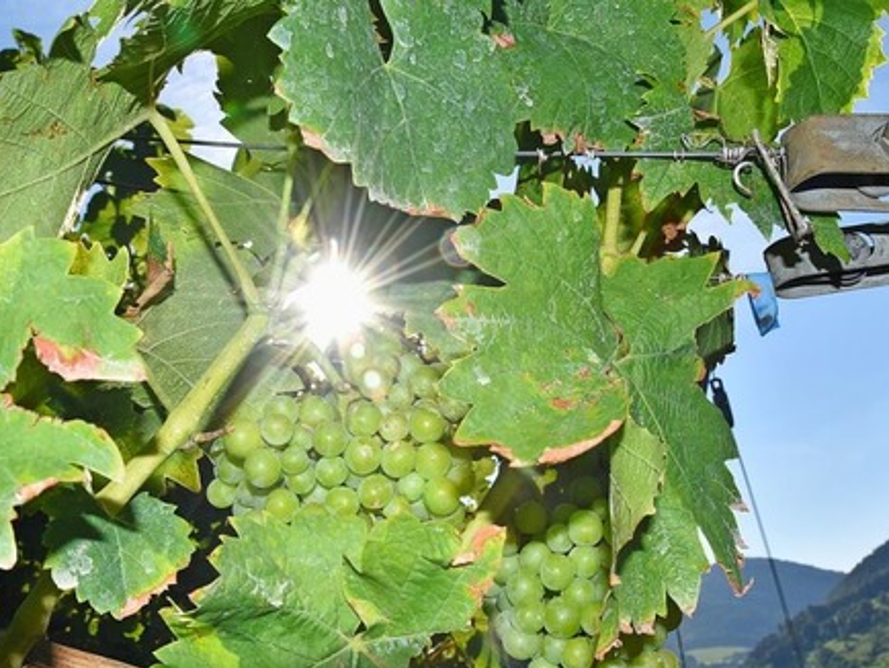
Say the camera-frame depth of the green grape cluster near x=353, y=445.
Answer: roughly 90.0 centimeters
